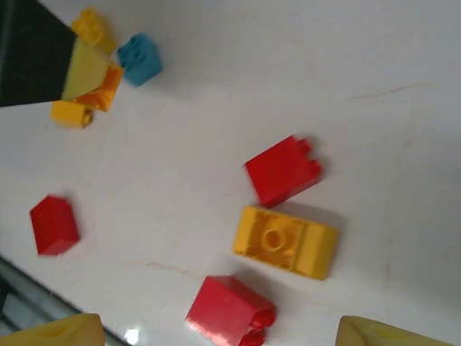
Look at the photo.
Query: If the yellow brick @ (x=70, y=114) is tapped gently on its right side as the camera sees it, so it shifts a bit, are the red lego @ (x=230, y=313) and the yellow brick @ (x=70, y=114) further apart or closer together afterwards?
Result: further apart
Query: If I draw an arrow from the gripper to the yellow brick @ (x=70, y=114), does it point left or right?
Result: left
Query: Moving at the same steady speed straight from the camera, which could the gripper reach first, the yellow brick @ (x=70, y=114) or the red lego @ (x=230, y=313)?
Result: the red lego
